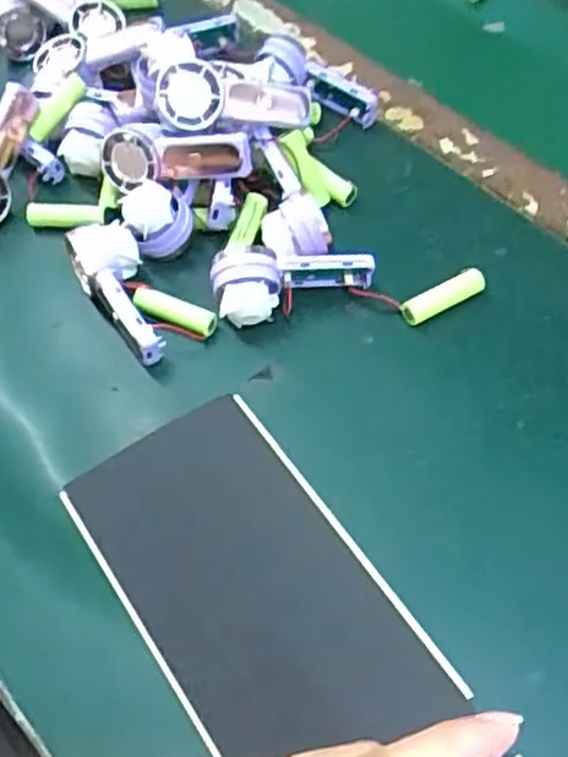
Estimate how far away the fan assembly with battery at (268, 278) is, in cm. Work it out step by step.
Edges: (212, 286), (485, 286)
True size ≈ 15.6 cm
Apparent size = 485 − 212 = 273 px
Focal length ≈ 760 px
Depth = focal length × true size / apparent size = 760 × 15.6 / 273 = 43.4 cm
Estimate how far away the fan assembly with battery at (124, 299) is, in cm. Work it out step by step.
Edges: (65, 235), (163, 357)
True size ≈ 9.1 cm
Apparent size = √((163 − 65)² + (357 − 235)²) = 156 px
Depth = focal length × true size / apparent size = 760 × 9.1 / 156 = 44.3 cm
